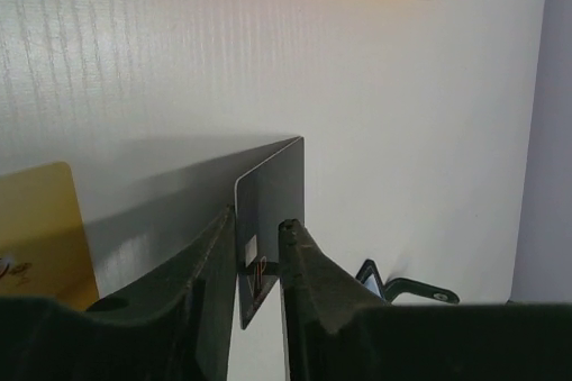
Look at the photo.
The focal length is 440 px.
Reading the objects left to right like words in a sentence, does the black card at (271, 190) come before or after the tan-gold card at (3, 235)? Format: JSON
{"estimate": "after"}

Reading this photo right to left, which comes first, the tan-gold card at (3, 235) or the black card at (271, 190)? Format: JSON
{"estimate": "the black card"}

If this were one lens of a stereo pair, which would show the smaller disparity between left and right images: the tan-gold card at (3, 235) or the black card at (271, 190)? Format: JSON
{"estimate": "the black card"}

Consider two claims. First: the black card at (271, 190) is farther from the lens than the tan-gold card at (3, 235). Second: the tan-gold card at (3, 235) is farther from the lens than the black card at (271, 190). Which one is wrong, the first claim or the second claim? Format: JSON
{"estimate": "the second claim"}

